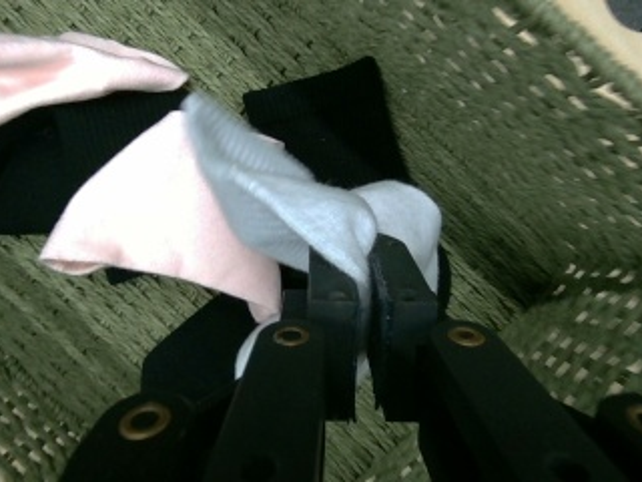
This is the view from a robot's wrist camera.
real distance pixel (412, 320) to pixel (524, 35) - 110 millimetres
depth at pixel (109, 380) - 235 millimetres
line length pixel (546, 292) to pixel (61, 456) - 260 millimetres
